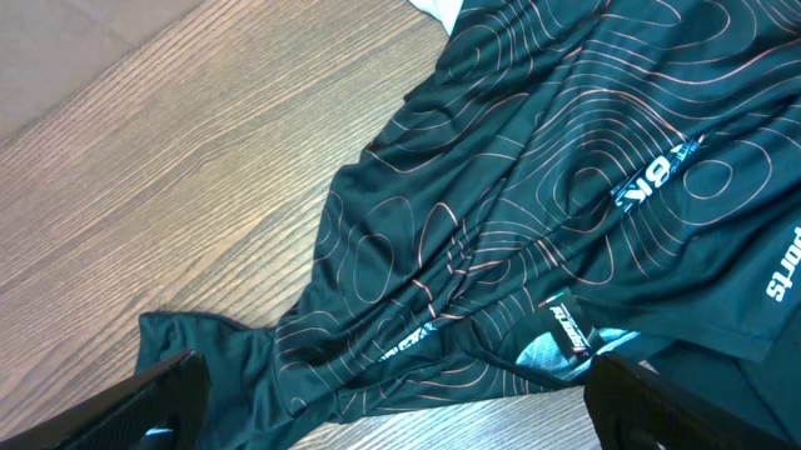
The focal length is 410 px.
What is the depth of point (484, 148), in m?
0.324
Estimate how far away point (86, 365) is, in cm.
39.2
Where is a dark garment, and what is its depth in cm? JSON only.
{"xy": [580, 166], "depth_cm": 29.8}
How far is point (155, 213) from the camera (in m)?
0.404
